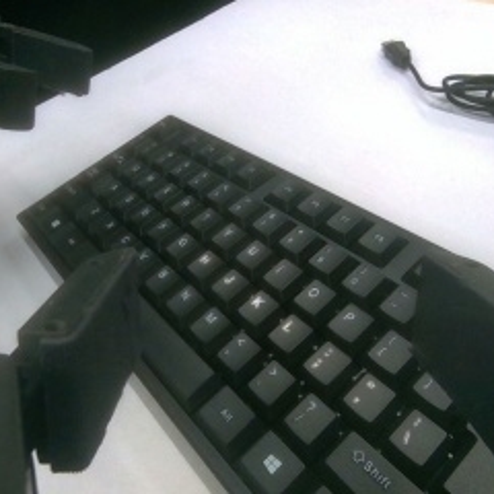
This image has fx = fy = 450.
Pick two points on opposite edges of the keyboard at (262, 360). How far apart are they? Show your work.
Real span ≈ 12.7 cm
Opposite edges: (177, 427), (419, 239)
Span in the image = √((419 - 177)² + (427 - 239)²) = 306 px
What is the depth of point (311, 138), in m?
0.30
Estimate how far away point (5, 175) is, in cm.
35.2
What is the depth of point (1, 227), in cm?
30.6
